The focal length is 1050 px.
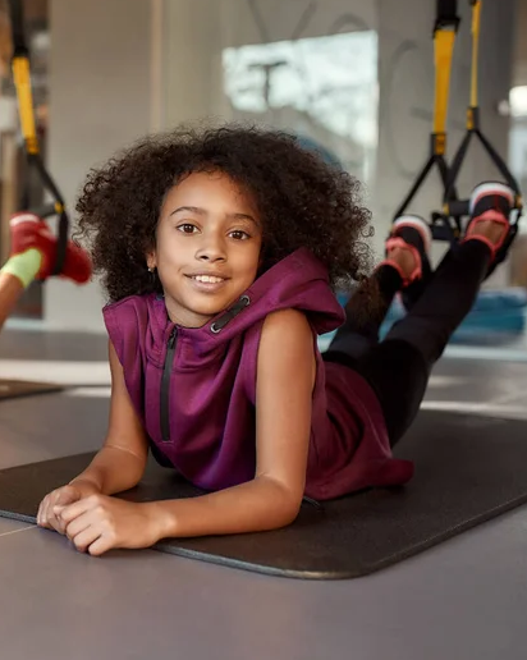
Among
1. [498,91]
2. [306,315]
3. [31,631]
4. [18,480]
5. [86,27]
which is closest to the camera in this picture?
[31,631]

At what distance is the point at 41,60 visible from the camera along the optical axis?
5.82 meters

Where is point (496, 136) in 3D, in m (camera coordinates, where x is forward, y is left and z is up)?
(4.22, -0.94, 0.78)

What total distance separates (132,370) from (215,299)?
7.5 inches

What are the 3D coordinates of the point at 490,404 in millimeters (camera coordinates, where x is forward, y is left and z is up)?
(2937, -632, -208)

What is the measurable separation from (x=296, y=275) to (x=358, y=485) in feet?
1.39

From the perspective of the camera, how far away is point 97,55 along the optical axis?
18.0 feet

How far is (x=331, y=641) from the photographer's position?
105cm

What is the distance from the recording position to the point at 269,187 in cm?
150

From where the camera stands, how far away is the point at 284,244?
154 centimetres

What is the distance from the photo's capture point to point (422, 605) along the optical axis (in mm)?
1171

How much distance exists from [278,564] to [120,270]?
1.99 feet

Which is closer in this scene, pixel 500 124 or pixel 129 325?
pixel 129 325

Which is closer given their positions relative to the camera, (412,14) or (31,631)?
(31,631)

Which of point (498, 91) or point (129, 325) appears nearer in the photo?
point (129, 325)

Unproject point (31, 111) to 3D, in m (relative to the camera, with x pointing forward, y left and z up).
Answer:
(2.83, 0.63, 0.59)

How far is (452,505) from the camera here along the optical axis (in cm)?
164

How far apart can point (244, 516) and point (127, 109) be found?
14.1ft

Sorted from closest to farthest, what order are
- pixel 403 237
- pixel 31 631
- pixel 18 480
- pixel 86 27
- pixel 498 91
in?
pixel 31 631
pixel 18 480
pixel 403 237
pixel 498 91
pixel 86 27

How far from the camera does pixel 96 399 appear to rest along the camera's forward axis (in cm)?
295

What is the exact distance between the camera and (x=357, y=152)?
4588mm

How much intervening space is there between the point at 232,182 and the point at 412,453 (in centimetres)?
84

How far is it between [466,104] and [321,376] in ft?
10.0
